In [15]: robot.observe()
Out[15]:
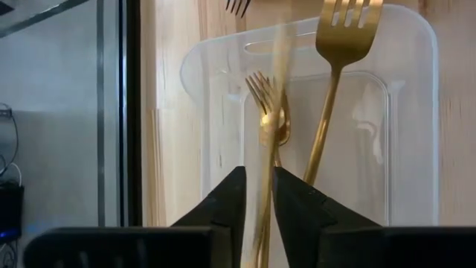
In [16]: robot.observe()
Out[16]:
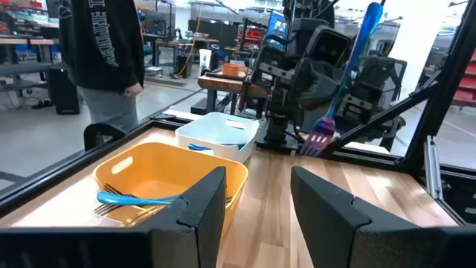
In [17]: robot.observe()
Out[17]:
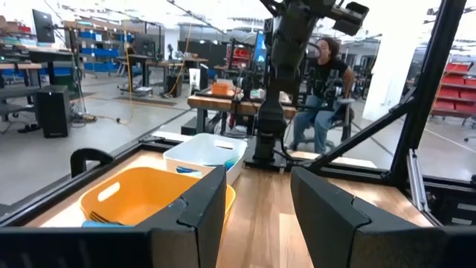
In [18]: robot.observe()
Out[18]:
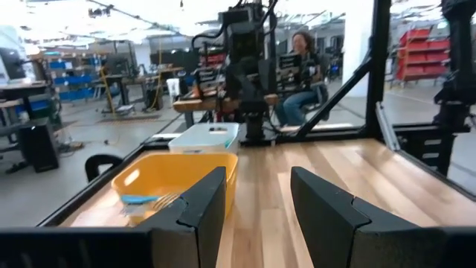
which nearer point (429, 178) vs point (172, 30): Point (429, 178).
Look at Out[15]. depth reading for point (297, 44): 204 mm.
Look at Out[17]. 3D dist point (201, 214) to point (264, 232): 397 mm.
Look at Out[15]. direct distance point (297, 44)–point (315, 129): 74 mm.
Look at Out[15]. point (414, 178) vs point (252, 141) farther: Point (252, 141).
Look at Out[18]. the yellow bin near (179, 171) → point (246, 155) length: 231 mm.
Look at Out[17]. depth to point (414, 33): 3598 mm.
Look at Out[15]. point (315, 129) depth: 197 mm.
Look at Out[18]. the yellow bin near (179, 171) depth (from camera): 514 mm.
